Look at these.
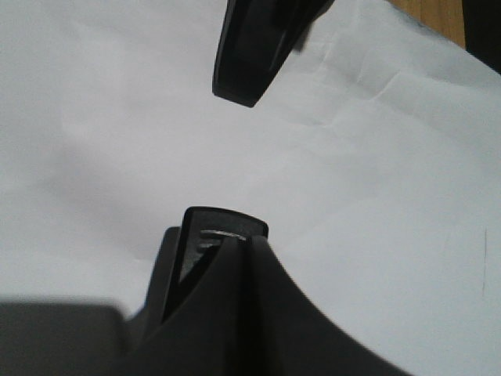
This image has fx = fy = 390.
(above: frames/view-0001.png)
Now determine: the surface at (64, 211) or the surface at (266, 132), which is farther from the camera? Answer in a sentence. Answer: The surface at (266, 132) is deeper.
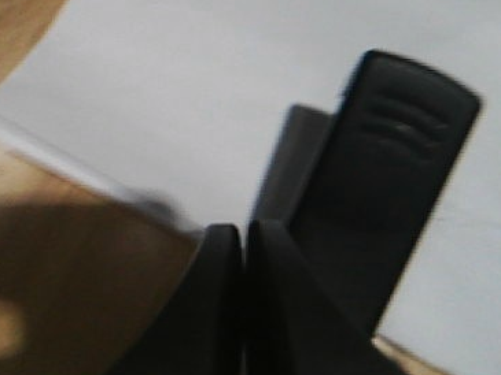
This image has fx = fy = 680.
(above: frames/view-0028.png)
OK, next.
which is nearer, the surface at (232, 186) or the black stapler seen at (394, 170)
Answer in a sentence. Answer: The black stapler seen at (394, 170) is nearer the lens.
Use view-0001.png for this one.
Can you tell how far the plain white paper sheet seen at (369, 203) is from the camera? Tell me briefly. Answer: Estimated at 21.2 cm.
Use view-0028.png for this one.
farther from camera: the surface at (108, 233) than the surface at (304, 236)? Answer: Yep.
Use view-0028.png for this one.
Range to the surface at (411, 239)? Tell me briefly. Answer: 16.9 cm or so.
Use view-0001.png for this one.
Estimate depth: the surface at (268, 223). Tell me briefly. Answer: 19.3 cm or so.
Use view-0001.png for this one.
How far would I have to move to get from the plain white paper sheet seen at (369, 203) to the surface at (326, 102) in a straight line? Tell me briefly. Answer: Around 6.5 cm, point to point.
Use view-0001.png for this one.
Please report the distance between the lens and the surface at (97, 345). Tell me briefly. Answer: About 15.7 cm from the camera.
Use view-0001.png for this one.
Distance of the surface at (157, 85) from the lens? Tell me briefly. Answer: Close to 20.8 cm.
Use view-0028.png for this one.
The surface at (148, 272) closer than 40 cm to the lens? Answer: Yep.
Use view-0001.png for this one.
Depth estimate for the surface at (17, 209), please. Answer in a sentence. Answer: The surface at (17, 209) sits about 16.7 cm away.
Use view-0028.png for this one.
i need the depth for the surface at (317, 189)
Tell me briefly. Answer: Maybe 17.0 cm.
